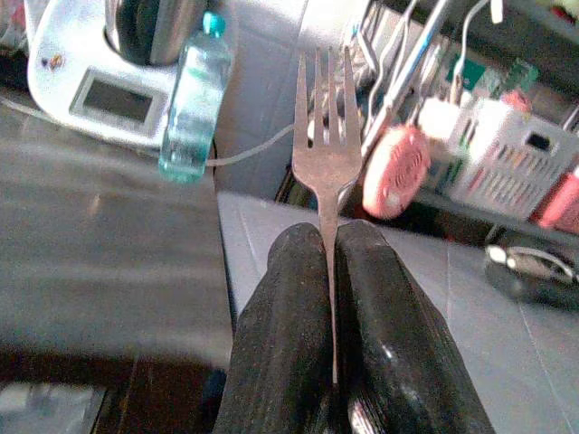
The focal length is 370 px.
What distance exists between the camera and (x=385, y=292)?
64mm

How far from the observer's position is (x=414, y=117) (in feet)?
2.69

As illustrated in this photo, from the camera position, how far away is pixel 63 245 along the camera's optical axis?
30.9cm

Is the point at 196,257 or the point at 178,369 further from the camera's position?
the point at 196,257

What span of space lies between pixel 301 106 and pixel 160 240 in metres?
0.28

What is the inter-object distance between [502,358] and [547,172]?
0.49m

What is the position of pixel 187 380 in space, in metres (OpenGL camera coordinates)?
(-0.071, -0.119, -0.257)

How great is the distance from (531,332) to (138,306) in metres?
0.48

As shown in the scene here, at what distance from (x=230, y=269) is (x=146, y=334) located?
0.12m

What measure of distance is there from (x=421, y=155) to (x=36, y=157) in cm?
53.6

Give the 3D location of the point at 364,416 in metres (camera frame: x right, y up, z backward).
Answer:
(0.012, -0.034, -0.061)

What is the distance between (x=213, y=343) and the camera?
0.883 feet

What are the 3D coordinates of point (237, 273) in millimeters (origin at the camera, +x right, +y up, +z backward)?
(-51, -61, -363)

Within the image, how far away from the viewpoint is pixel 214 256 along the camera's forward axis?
0.38m

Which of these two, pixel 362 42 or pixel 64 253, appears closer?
pixel 64 253

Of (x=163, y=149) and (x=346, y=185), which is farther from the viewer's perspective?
(x=163, y=149)

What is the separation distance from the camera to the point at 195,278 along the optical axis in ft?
1.08

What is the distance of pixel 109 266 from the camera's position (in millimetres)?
305

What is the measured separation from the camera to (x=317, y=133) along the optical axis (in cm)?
12.5

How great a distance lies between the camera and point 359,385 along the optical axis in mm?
63

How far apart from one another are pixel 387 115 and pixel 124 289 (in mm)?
466

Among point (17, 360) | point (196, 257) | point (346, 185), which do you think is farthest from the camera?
point (196, 257)

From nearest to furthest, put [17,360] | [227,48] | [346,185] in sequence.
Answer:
[346,185], [17,360], [227,48]
